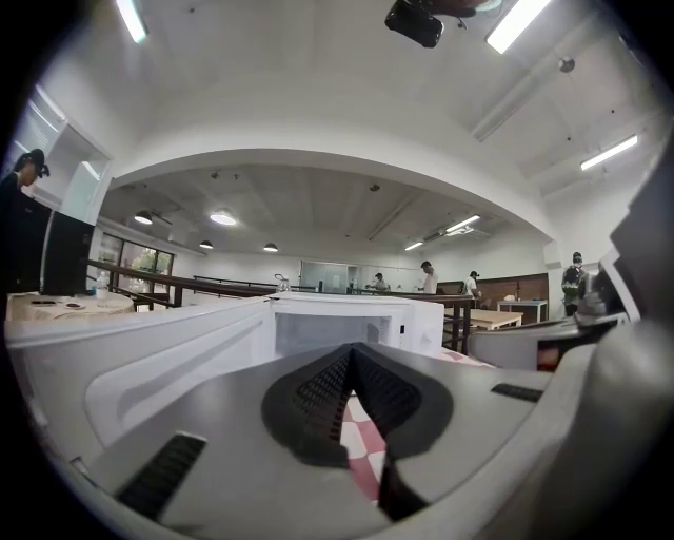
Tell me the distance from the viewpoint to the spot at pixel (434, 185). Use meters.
roughly 1.388 meters
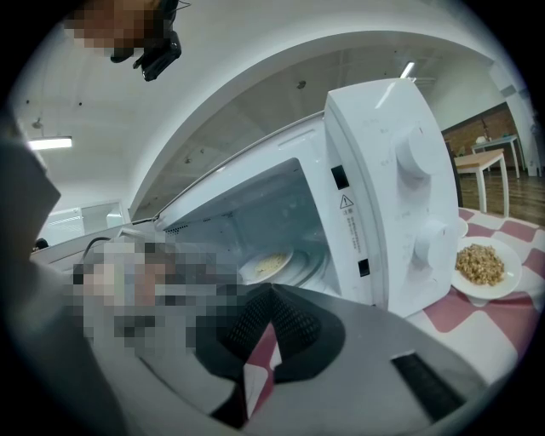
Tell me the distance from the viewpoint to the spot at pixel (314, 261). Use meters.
roughly 0.244 meters
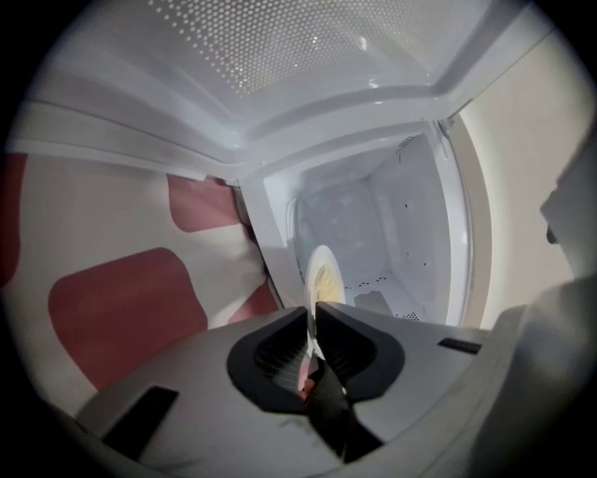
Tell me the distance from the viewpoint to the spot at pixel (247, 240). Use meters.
roughly 0.152 meters
